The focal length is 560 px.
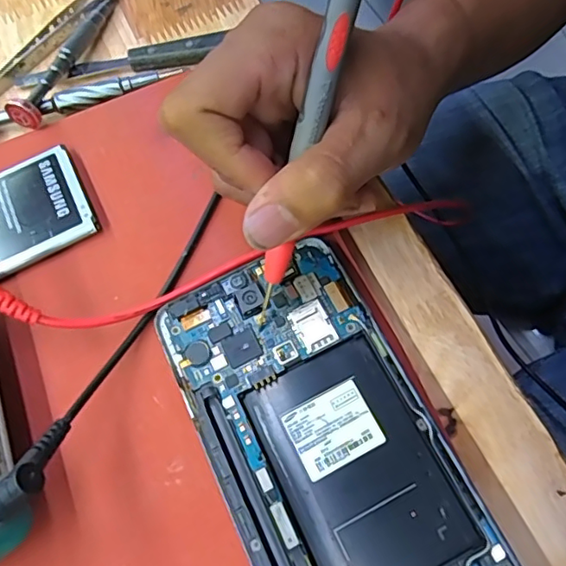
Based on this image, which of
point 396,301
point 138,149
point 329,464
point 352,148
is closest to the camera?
point 352,148

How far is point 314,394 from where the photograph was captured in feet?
0.700

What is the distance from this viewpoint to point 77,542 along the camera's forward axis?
0.671 feet

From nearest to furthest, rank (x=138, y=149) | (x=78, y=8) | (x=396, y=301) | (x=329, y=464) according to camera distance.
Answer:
(x=329, y=464), (x=396, y=301), (x=138, y=149), (x=78, y=8)

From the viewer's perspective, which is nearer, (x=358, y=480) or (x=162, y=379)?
(x=358, y=480)

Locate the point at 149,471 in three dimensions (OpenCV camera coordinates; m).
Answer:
(-0.049, 0.068, 0.211)

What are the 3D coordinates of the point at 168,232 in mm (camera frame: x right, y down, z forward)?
(-50, -22, 247)

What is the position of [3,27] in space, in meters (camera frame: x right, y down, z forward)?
(-0.161, -0.148, 0.318)

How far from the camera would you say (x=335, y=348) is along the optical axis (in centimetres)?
21.8

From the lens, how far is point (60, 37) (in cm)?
30.5

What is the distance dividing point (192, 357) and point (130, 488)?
51 millimetres

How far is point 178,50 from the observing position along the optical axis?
0.941 feet

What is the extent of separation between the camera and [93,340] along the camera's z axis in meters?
0.230

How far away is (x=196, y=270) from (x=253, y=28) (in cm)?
10.0

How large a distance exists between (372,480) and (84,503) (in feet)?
0.340

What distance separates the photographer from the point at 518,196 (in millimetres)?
434

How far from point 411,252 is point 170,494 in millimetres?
135

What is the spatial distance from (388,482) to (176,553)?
77 millimetres

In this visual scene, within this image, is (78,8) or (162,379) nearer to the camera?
(162,379)

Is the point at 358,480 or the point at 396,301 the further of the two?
the point at 396,301

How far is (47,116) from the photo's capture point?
0.283 meters

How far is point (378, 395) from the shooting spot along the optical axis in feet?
0.691

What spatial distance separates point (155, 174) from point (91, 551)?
156 millimetres
